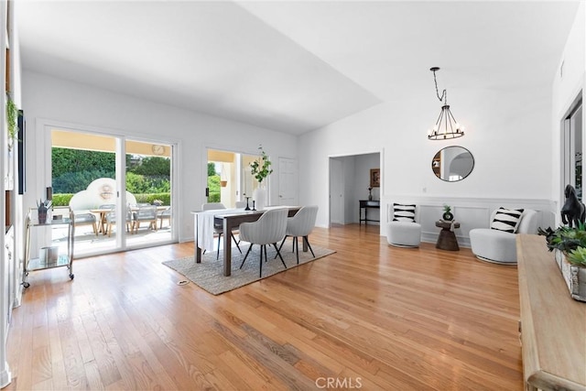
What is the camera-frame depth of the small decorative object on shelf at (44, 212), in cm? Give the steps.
Edges: (44, 200), (44, 224)
Real size across the view ≈ 27.1 cm
Apparent size = 224 - 200 = 24 px
Focal length ≈ 260 px
Distance from the camera = focal length * real size / apparent size = 260 * 27.1 / 24 = 293.6 cm
